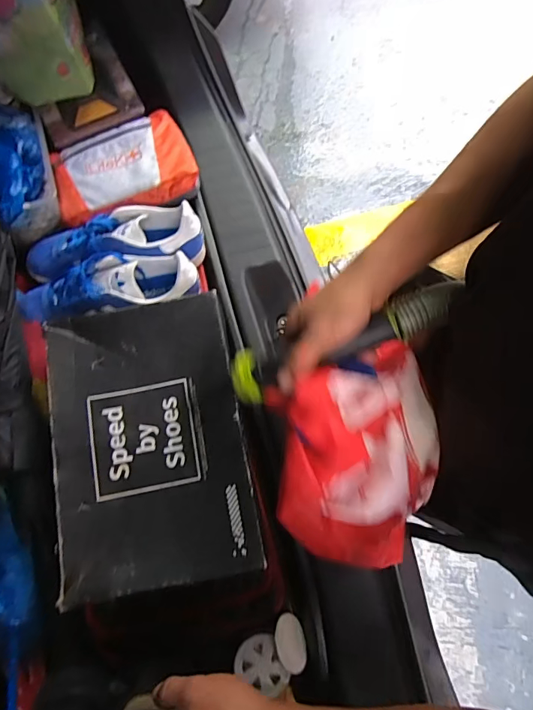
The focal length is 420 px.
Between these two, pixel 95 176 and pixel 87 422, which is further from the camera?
pixel 95 176

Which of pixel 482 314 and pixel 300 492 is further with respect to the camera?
pixel 300 492

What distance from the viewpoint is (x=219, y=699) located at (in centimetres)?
34.4

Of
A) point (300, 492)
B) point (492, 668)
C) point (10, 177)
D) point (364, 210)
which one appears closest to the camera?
point (300, 492)

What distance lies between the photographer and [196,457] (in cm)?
49.3

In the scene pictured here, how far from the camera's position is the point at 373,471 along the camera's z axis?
384 mm

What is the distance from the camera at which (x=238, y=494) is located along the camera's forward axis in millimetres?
474

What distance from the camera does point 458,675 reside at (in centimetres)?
109.6

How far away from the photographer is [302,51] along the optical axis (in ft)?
5.693

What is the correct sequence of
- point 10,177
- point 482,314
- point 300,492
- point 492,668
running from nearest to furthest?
point 482,314 → point 300,492 → point 10,177 → point 492,668

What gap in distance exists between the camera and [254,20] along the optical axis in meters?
1.745

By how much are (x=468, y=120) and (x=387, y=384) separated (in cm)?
171.9

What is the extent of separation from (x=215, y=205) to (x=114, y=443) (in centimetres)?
42.4

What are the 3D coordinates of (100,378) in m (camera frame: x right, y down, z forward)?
(-0.205, 0.029, 0.519)

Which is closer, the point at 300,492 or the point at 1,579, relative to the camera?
the point at 300,492

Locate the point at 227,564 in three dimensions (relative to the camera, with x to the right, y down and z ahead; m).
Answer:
(-0.042, 0.226, 0.450)

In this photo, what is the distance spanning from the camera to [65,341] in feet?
1.719

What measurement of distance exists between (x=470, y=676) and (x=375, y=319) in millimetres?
1204

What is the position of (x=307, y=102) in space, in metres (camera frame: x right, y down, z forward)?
(0.161, -0.994, 1.646)

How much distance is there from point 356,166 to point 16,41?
1231 mm

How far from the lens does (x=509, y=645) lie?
3.675ft

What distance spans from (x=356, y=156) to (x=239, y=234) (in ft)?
3.657

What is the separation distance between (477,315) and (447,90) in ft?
5.815
